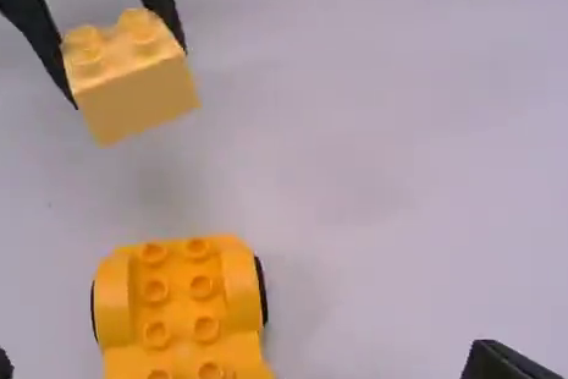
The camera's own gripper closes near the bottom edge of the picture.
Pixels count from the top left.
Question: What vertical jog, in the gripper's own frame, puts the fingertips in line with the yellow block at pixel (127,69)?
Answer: Up by 0.047 m

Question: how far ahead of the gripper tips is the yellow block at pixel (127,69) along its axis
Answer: 0.059 m

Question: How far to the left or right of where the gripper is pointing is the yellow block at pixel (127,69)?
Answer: Left by 0.030 m

